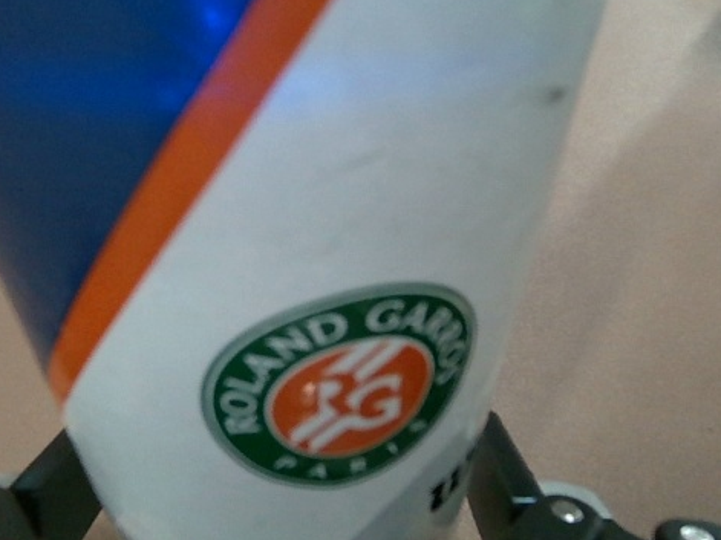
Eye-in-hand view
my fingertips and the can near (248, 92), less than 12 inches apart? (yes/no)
yes
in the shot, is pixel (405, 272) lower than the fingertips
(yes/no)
no
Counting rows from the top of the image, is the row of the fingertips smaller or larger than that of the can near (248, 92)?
larger
